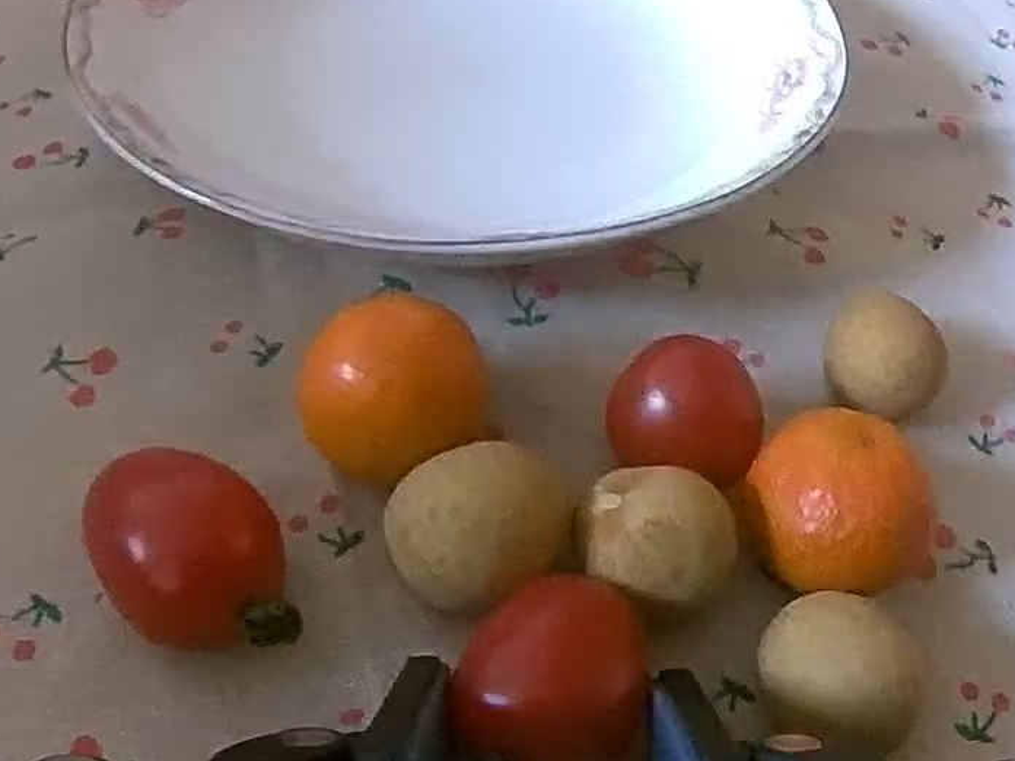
If you scanned the image starting at its right edge, which would you reach last, the red tomato at pixel column 183, row 540 or the small orange at pixel column 394, row 375?
the red tomato

Cropping steadily from the right border, which object starts losing pixels first: the red tomato at pixel column 183, row 540 or the small orange at pixel column 394, row 375?
the small orange

